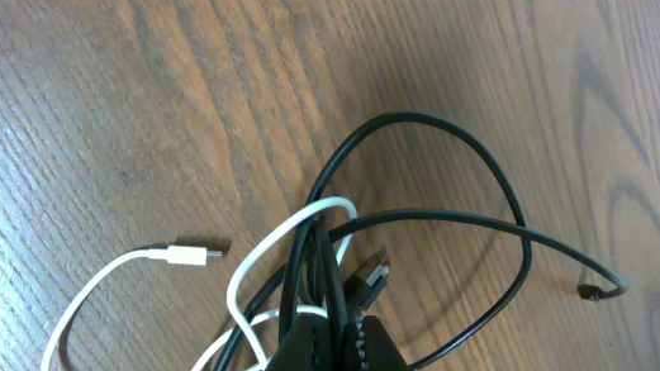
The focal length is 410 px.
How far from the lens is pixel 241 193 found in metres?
0.201

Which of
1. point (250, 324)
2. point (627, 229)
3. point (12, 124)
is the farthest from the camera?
point (627, 229)

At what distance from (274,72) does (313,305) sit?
116 millimetres

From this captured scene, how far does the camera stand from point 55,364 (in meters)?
0.176

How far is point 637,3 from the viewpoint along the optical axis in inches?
11.67

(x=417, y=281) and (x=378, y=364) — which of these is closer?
(x=378, y=364)

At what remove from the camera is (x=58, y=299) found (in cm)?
17.5

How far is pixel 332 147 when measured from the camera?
8.53 inches

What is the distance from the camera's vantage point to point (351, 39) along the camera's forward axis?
21.7 centimetres

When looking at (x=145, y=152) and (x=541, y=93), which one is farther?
(x=541, y=93)

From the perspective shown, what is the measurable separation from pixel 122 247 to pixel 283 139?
0.089 metres

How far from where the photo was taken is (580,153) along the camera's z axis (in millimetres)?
285

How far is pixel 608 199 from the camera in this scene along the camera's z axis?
29.9 centimetres

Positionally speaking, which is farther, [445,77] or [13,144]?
[445,77]

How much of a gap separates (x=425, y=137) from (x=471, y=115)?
0.036m

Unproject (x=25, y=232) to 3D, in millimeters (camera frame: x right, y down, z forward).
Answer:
(-125, 19, 170)

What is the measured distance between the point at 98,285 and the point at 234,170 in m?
0.078

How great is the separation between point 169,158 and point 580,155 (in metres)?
0.268

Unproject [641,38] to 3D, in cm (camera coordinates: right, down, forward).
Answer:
(23.2, -11.0, 30.1)

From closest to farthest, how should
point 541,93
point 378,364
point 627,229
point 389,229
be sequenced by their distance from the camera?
1. point 378,364
2. point 389,229
3. point 541,93
4. point 627,229

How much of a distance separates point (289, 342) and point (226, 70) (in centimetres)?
15.0

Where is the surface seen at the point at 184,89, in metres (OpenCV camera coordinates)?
(-0.066, -0.044, 0.189)

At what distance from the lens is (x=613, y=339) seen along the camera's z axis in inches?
12.32
